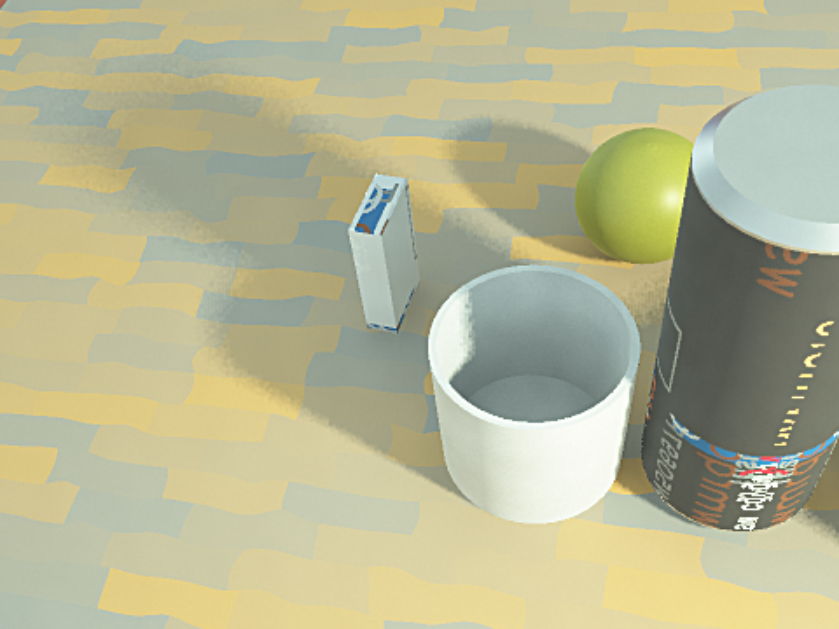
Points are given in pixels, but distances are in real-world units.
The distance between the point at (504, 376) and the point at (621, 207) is 7.2 cm.
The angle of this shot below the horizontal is 50 deg.
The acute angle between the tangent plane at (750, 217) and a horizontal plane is 45 deg.
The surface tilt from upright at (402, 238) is 0 deg.
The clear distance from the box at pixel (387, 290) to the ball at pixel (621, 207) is 6.1 cm.
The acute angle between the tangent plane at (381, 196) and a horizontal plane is 0 deg.
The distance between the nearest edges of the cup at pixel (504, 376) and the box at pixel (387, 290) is 3.8 cm.
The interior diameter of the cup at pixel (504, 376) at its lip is 5.6 cm.
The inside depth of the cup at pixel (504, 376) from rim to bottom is 5.4 cm.
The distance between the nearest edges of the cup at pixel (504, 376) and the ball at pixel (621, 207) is 4.6 cm.
